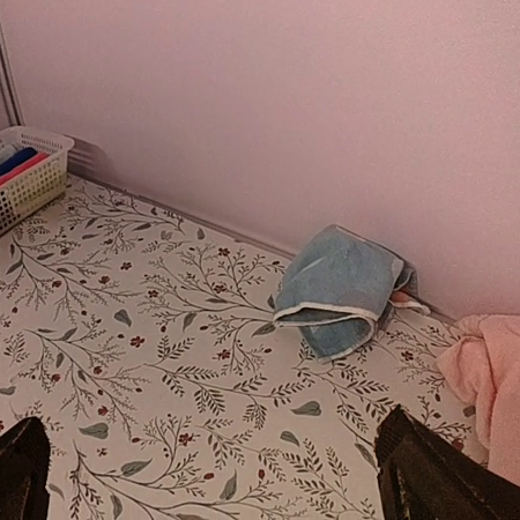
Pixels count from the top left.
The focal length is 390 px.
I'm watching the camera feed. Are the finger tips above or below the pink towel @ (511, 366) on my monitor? below
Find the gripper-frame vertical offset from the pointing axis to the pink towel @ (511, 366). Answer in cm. down 17.3 cm
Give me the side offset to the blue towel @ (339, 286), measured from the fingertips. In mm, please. right 149 mm
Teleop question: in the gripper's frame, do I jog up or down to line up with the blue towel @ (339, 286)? down
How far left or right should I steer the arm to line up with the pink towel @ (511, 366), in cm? right 32.4 cm
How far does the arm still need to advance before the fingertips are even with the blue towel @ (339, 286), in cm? 30.5 cm
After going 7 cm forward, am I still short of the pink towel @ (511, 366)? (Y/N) Y
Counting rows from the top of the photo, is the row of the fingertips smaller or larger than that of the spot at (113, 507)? smaller
